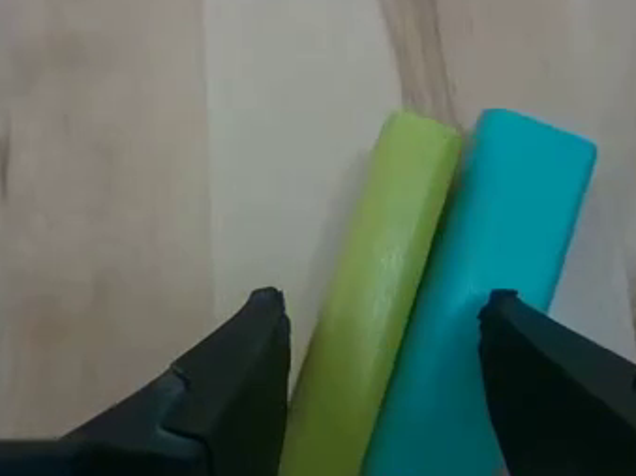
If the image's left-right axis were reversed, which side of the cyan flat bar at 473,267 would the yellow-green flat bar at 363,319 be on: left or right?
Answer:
right
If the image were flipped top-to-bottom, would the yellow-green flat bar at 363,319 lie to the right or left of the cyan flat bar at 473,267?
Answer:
left
